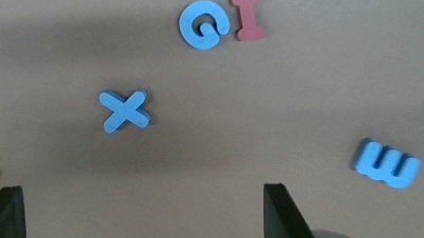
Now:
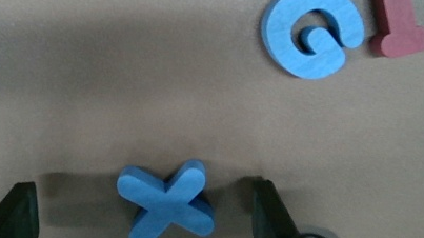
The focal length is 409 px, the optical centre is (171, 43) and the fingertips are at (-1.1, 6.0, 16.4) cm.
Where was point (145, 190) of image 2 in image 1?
[113, 101]
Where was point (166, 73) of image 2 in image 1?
[128, 42]
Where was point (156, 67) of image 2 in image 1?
[123, 39]
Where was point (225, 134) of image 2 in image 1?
[158, 75]
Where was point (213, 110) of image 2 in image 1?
[152, 62]
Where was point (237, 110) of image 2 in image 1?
[164, 63]
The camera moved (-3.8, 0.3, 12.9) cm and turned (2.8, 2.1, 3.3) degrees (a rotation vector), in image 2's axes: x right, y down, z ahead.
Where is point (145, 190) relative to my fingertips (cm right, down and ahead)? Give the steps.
Match in image 1: (113, 101)
Lens distortion: small
With the camera's turn undone = (113, 101) rotated by (-2.8, -2.1, -3.3) degrees = (101, 126)
Disparity in y = 126 - 190 = -64 px
Pixels from centre = 126 - 43 = 83 px
Depth = (focal length * move down - pixels from centre * move ahead) / disparity = (409 * 0.3 - 83 * 12.9) / (-64) = (122.7 - 1070.7) / (-64) = -948 / (-64) = 14.8 cm
Right of the camera = (x - centre x) * depth / focal length = (145 - 171) * 14.8 / 409 = -0.9 cm
Down from the camera = (y - centre y) * depth / focal length = (190 - 43) * 14.8 / 409 = 5.3 cm
From the fingertips = (right, down, depth) - fingertips = (-0.9, 5.3, 14.8) - (-1.1, 6.0, 16.4) = (0.2, -0.7, -1.6) cm
If I closed now, would that point be between the fingertips? yes
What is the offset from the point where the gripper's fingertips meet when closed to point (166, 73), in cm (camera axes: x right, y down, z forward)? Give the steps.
Match in image 1: (128, 42)
Lens distortion: small
With the camera's turn undone = (128, 42) rotated by (-2.8, -2.1, -3.3) degrees = (113, 65)
Disparity in x = 113 - 166 = -53 px
Pixels from centre = 113 - 171 = -58 px
Depth = (focal length * move right - pixels from centre * move ahead) / disparity = (409 * (-3.8) - (-58) * 12.9) / (-53) = (-1554.2 - (-748.2)) / (-53) = -806 / (-53) = 15.2 cm
Right of the camera = (x - centre x) * depth / focal length = (166 - 171) * 15.2 / 409 = -0.2 cm
Down from the camera = (y - centre y) * depth / focal length = (73 - 43) * 15.2 / 409 = 1.1 cm
From the fingertips = (right, down, depth) - fingertips = (-0.2, 1.1, 15.2) - (-1.1, 6.0, 16.4) = (0.9, -4.9, -1.2) cm
If I closed now, would that point be between the fingertips? no
